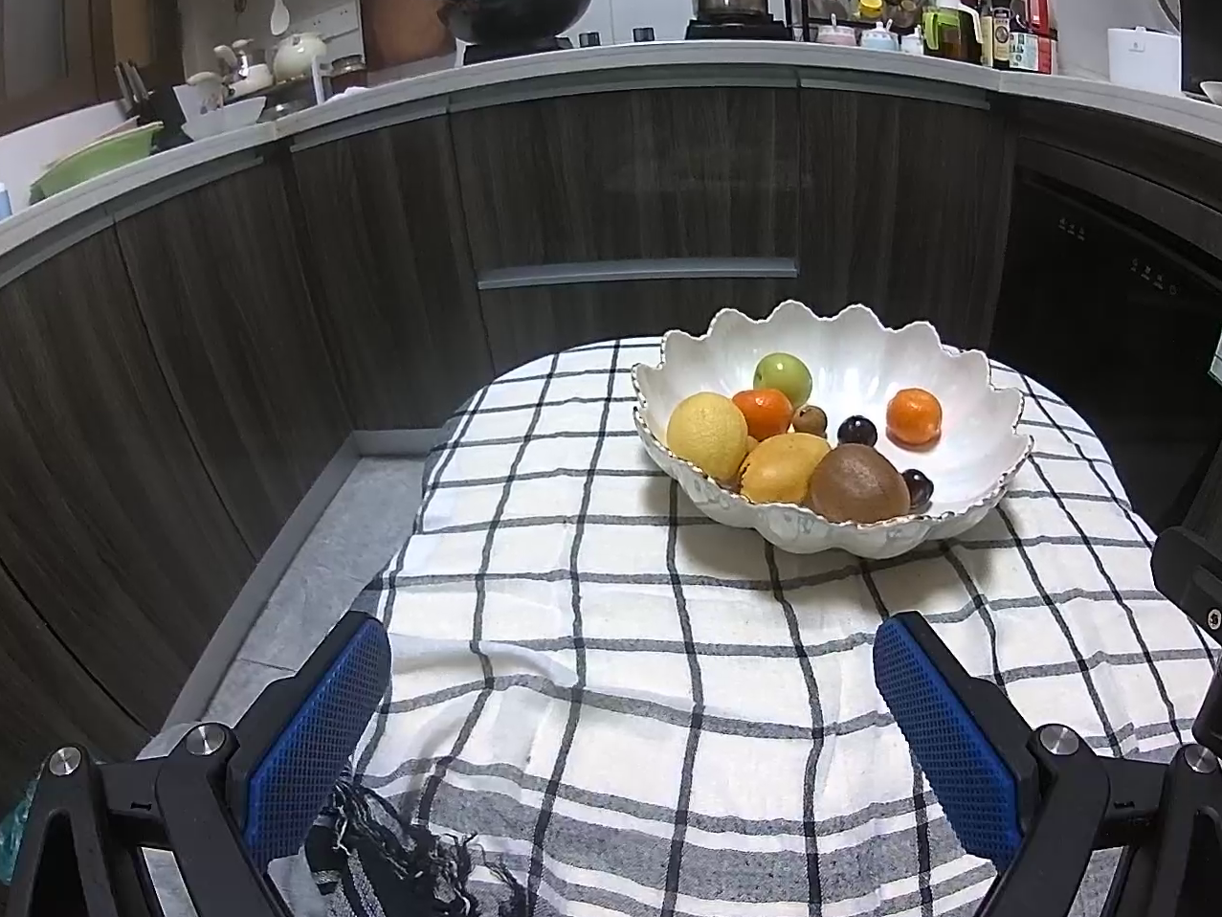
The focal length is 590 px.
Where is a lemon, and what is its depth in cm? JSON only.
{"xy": [704, 431], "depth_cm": 37.1}
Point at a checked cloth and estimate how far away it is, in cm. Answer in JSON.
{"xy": [646, 720], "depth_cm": 26.7}
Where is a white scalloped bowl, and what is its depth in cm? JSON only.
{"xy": [858, 362], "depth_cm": 49.0}
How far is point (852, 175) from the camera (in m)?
0.881
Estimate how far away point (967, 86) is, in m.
0.748
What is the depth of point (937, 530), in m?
0.295
